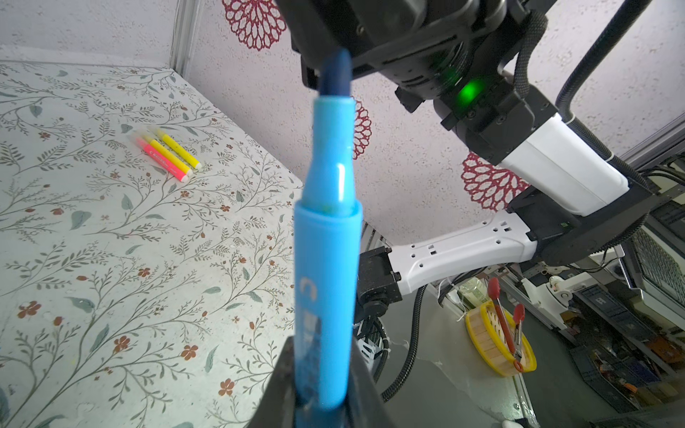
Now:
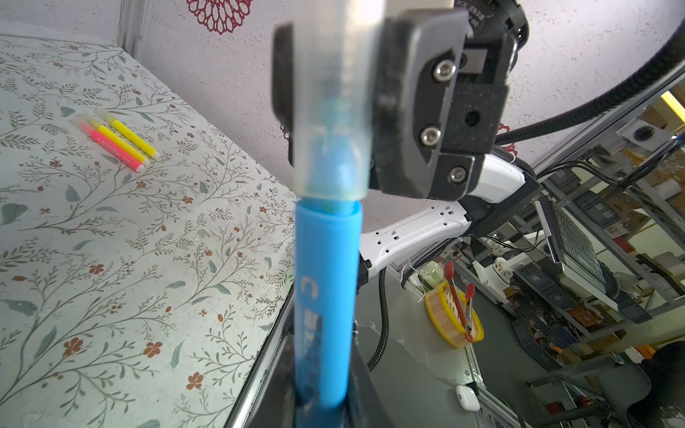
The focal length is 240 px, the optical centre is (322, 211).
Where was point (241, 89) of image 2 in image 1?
[277, 101]
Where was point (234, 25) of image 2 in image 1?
[272, 41]
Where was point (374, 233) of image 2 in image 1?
[409, 246]
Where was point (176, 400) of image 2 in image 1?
[209, 405]
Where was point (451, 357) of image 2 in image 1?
[496, 386]
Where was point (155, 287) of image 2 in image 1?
[193, 291]
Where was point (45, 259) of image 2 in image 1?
[103, 261]
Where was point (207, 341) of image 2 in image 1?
[239, 348]
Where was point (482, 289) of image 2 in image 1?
[534, 311]
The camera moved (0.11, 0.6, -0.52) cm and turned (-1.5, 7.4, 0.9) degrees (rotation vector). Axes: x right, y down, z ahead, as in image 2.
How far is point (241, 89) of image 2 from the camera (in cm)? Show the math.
Match in image 1: (277, 101)
Lens distortion: small, but non-square pixels can throw off triangulation
Depth ≈ 67.4 cm
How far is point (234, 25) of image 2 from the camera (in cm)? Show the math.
Match in image 1: (272, 41)
Lens distortion: small, but non-square pixels can throw off triangulation
Depth ≈ 60.9 cm
